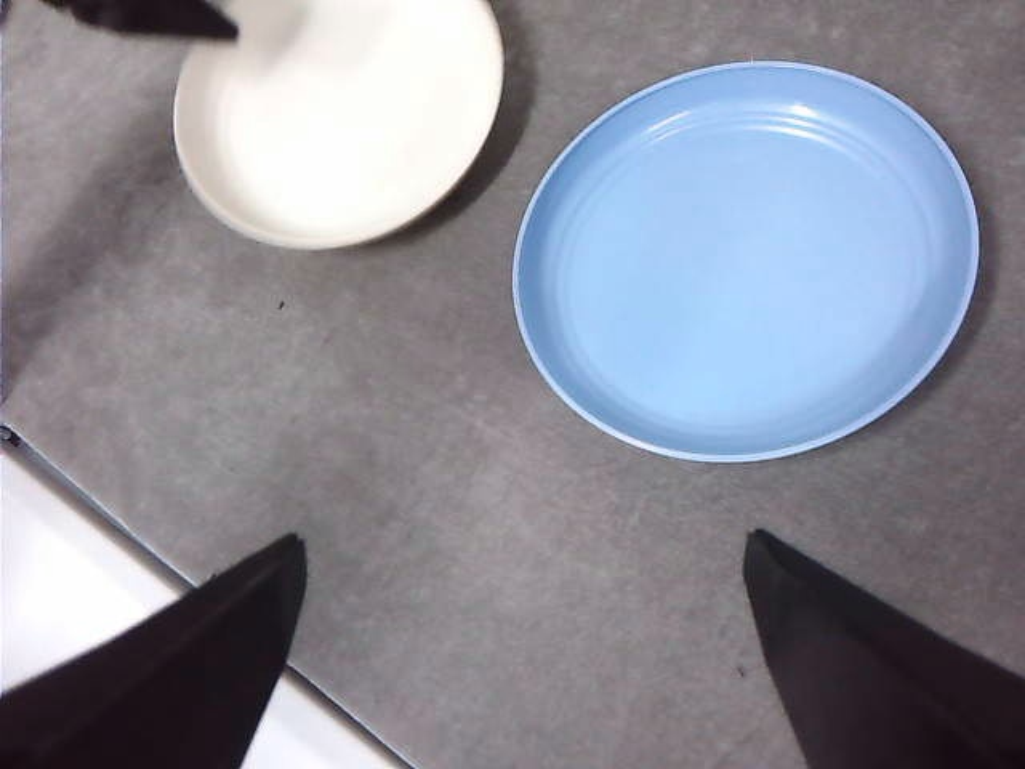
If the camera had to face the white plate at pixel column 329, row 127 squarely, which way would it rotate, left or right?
left
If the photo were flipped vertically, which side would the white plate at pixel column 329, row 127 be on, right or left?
left
